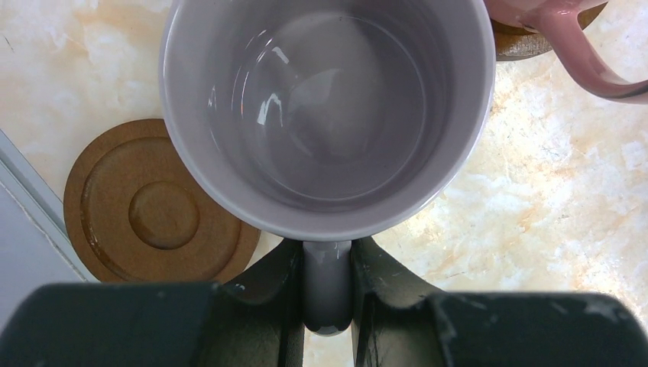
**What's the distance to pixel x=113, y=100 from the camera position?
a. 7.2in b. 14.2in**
a

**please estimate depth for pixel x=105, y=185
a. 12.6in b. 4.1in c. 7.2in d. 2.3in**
c

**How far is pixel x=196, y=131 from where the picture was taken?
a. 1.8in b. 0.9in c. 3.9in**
c

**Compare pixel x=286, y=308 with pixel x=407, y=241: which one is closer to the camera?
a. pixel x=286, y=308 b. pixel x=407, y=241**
a

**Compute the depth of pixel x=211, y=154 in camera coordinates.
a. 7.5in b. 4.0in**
b

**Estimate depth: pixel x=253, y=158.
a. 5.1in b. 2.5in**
a

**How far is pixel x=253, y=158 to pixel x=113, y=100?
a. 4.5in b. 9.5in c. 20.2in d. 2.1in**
a

